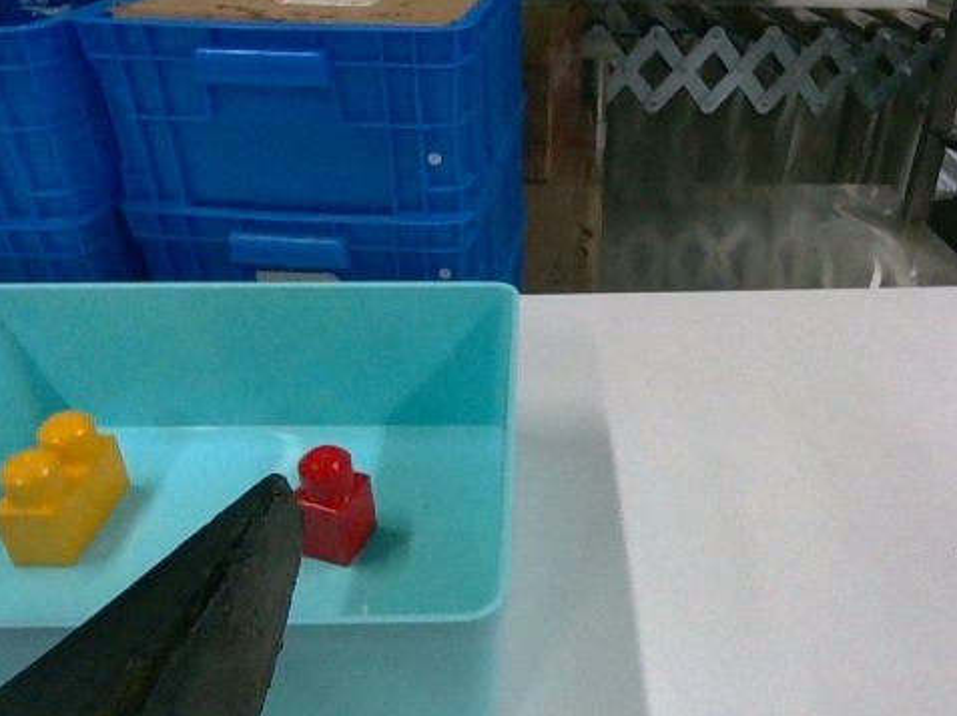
gripper pushed 4 inches where it points... still short of the small glossy red plastic brick? Write 1 for yes and 0 for no. 1
Does the small glossy red plastic brick lie on the left-hand or right-hand side of the gripper? Left.
